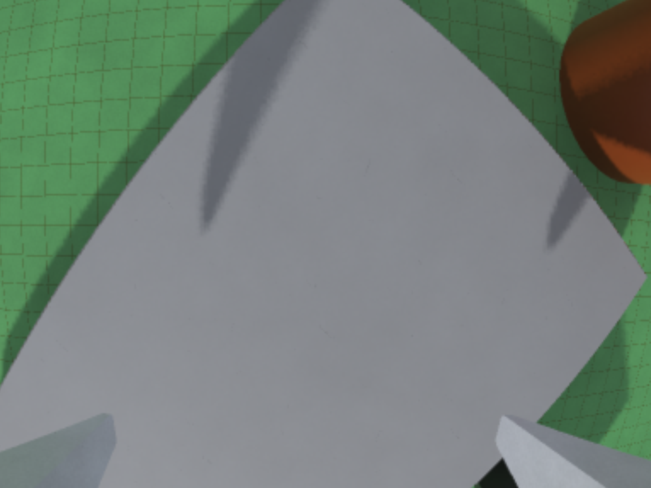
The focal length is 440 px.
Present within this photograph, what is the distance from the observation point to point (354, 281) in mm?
131

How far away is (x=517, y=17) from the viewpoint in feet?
0.499

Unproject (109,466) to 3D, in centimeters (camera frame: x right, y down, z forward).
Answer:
(-7.7, 8.1, 13.2)

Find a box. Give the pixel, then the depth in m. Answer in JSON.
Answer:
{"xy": [318, 303], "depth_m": 0.131}

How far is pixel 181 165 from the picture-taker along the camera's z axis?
0.123m

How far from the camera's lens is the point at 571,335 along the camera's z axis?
14.1 cm

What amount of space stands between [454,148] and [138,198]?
9.6cm

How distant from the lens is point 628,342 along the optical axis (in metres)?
0.175

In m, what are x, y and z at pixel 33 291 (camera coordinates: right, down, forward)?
(-0.116, 0.018, 0.147)

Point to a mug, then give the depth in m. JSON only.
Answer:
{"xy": [650, 77], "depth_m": 0.106}

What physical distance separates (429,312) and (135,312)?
0.092 meters

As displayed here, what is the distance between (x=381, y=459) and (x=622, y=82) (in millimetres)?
154

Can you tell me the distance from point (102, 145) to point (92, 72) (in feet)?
0.096

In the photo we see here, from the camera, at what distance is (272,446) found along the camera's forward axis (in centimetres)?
13.6

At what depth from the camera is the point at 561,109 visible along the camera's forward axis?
0.158m

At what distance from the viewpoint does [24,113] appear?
0.139 metres
